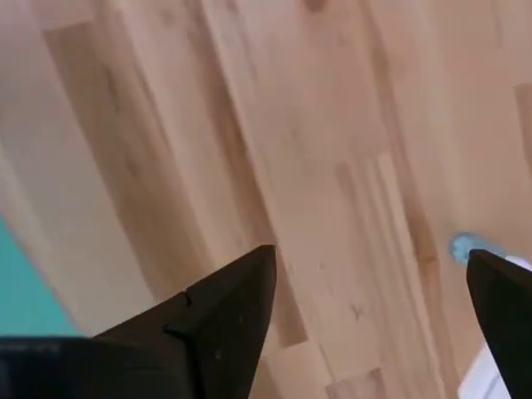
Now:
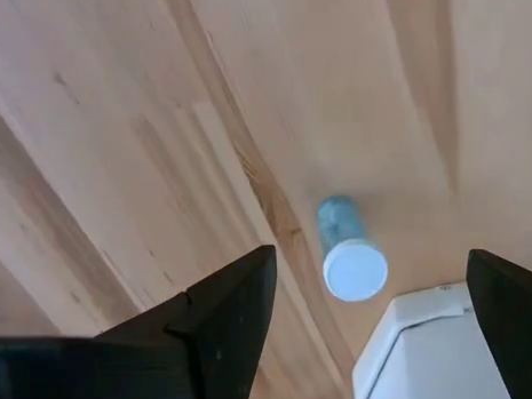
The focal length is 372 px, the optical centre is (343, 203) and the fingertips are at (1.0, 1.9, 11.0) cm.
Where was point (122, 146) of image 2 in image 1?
[324, 183]
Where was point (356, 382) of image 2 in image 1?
out of view
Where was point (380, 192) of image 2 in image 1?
[498, 230]
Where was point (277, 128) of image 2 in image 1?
[432, 174]
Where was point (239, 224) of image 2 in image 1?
[392, 250]
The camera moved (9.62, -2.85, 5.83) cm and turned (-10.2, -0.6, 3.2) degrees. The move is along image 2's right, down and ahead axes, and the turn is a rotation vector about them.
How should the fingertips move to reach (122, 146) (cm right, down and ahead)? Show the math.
Match in image 1: (324, 183)
Lens distortion: small
Without the rotation = (324, 183) rotated by (10.2, 0.6, -3.2) degrees = (324, 116)
Parallax in x = 324 - 122 = 202 px
Pixels from centre = 324 - 343 = -19 px
Depth = (focal length * move right - pixels from centre * move ahead) / parallax = (372 * 9.62 - (-19) * 5.83) / 202 = (3578.64 - (-110.77)) / 202 = 3689.41 / 202 = 18.3 cm
Right of the camera = (x - centre x) * depth / focal length = (122 - 343) * 18.3 / 372 = -10.9 cm
Down from the camera = (y - centre y) * depth / focal length = (146 - 203) * 18.3 / 372 = -2.8 cm
From the fingertips = (right, down, depth) - fingertips = (-10.9, -2.8, 18.3) - (1.0, 1.9, 11.0) = (-11.9, -4.7, 7.3) cm
Between the fingers? no
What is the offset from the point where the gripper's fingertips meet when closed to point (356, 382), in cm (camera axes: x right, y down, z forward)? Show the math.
Match in image 1: out of view, so can't triangulate
Depth: about 25.2 cm
Right of the camera = (x - centre x) * depth / focal length = (356 - 343) * 25.2 / 372 = 0.9 cm
Down from the camera = (y - centre y) * depth / focal length = (382 - 203) * 25.2 / 372 = 12.1 cm
From the fingertips = (right, down, depth) - fingertips = (0.9, 12.1, 25.2) - (1.0, 1.9, 11.0) = (-0.1, 10.2, 14.2) cm
Between the fingers? no
